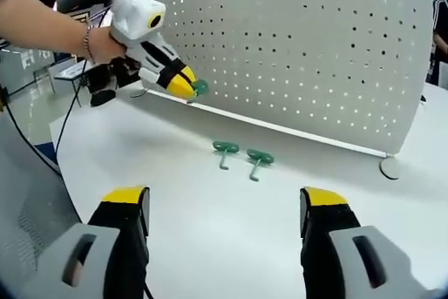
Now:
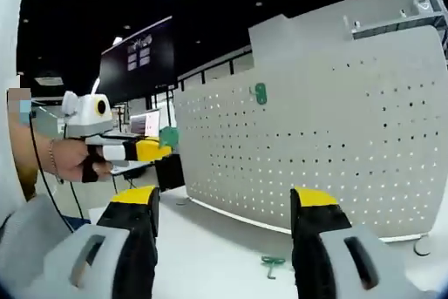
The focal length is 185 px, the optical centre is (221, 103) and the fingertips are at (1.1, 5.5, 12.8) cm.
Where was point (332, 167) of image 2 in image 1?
[290, 57]
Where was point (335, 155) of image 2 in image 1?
[294, 48]
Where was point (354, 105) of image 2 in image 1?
[321, 2]
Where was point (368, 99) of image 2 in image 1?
out of view
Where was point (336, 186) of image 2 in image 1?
[294, 82]
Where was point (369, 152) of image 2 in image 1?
[334, 51]
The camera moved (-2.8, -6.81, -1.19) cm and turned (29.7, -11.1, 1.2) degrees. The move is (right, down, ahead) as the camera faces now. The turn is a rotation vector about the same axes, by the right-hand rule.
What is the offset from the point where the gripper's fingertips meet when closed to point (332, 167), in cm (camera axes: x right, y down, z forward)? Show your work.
Same point in image 1: (290, 57)
Lens distortion: too large to triangulate
Estimated depth ≈ 26.6 cm
Right of the camera ≈ 19.4 cm
Down from the camera ≈ 11.3 cm
Offset = (right, down, depth) - fingertips = (19.4, 11.3, 26.6) - (1.1, 5.5, 12.8) = (18.3, 5.8, 13.8) cm
If I closed now, would that point be between the fingertips? no
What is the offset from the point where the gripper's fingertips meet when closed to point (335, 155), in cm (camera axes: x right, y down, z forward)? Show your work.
Same point in image 1: (294, 48)
Lens distortion: too large to triangulate
Estimated depth ≈ 26.3 cm
Right of the camera ≈ 19.4 cm
Down from the camera ≈ 8.9 cm
Offset = (right, down, depth) - fingertips = (19.4, 8.9, 26.3) - (1.1, 5.5, 12.8) = (18.3, 3.4, 13.5) cm
If I closed now, would that point be between the fingertips? no
